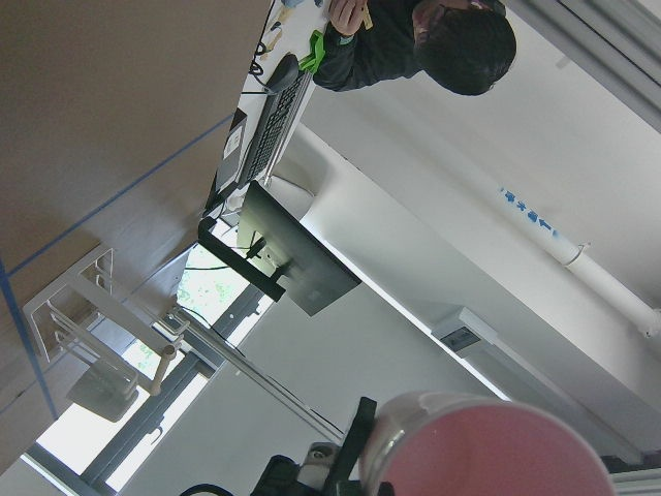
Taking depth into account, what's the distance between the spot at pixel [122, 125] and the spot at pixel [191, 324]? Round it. 93 cm
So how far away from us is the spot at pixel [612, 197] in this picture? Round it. 252 cm.
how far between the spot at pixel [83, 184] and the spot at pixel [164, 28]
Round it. Estimated: 19 cm.
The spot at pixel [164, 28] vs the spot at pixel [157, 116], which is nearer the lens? The spot at pixel [164, 28], it seems.
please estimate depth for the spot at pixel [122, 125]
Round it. It's roughly 50 cm from the lens.
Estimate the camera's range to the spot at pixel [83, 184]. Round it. About 51 cm.
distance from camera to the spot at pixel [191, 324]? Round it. 134 cm.
